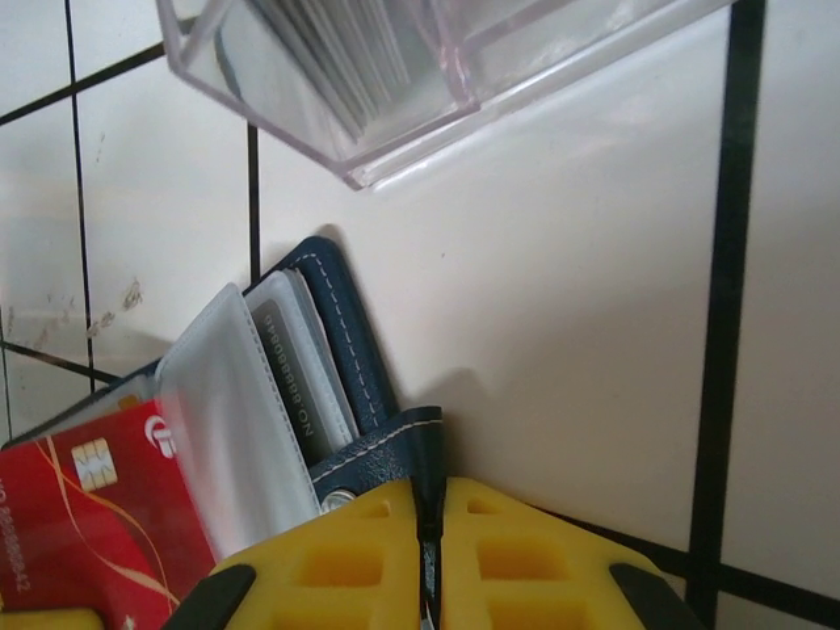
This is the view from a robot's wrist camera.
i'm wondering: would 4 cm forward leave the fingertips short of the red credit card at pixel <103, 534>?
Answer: no
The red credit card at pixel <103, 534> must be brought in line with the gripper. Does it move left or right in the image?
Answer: right
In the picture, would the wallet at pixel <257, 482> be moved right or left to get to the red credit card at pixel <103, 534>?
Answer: left
